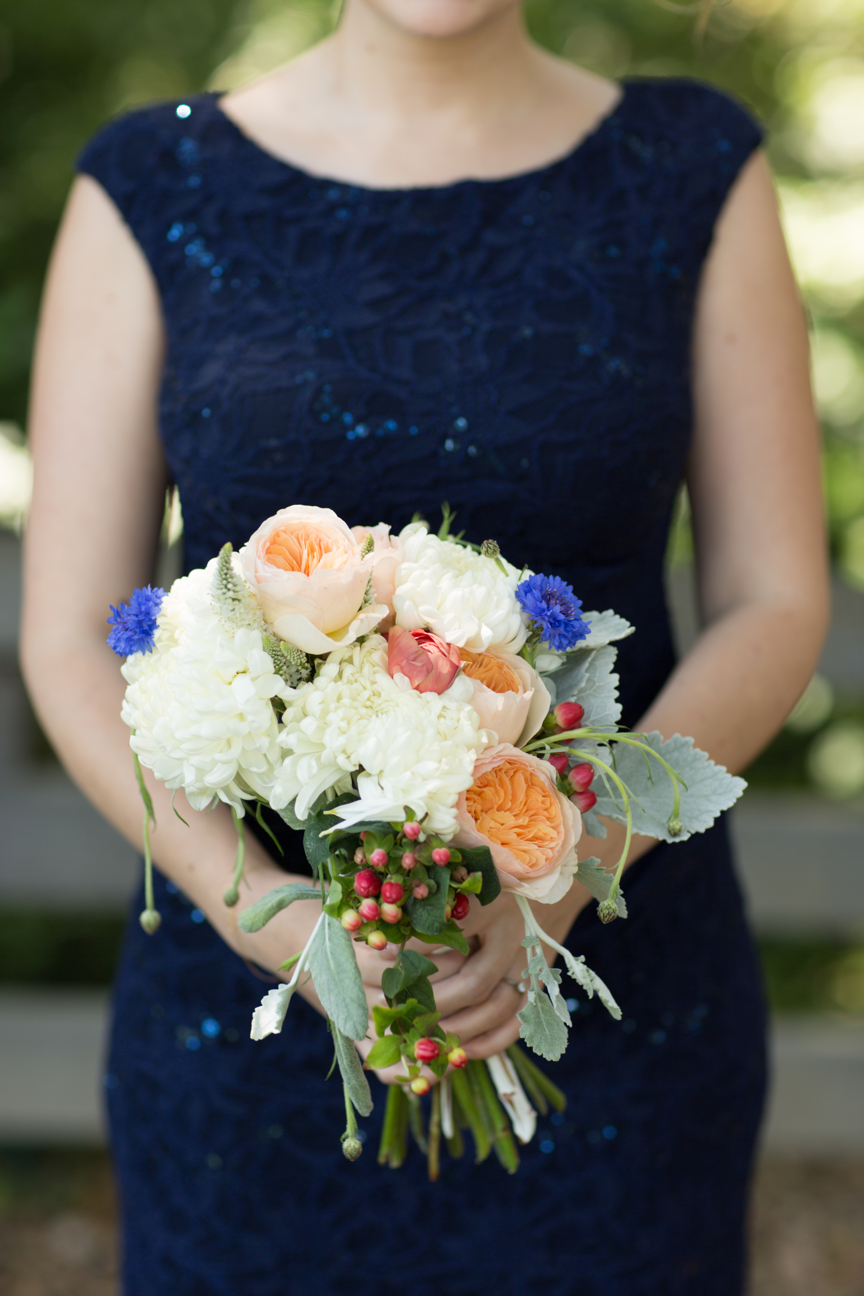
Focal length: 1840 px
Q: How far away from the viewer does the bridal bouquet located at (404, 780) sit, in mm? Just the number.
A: 910
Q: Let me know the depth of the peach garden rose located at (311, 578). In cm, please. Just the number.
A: 91.6
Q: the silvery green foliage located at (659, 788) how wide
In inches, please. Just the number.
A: 2.2
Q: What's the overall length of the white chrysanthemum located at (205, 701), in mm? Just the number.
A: 122
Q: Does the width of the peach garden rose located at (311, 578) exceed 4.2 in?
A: No.
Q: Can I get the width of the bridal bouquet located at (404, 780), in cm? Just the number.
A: 27.4
